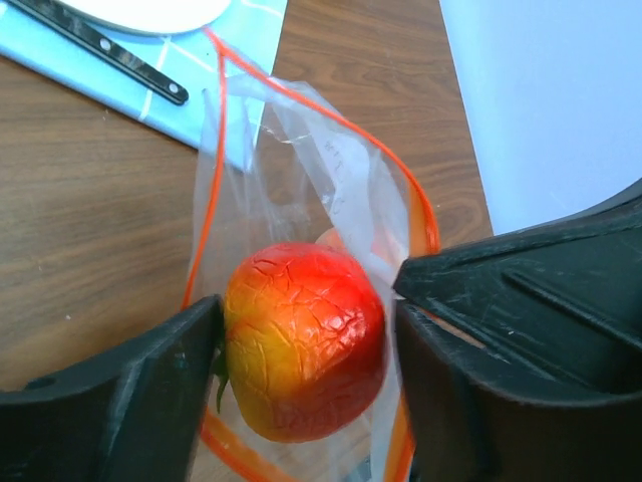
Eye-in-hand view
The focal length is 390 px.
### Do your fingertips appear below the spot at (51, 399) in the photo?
No.

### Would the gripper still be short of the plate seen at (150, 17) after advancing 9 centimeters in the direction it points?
Yes.

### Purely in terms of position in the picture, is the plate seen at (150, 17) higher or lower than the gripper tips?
Higher.

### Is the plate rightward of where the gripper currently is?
No.

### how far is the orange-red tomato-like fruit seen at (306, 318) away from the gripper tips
3.1 centimeters.

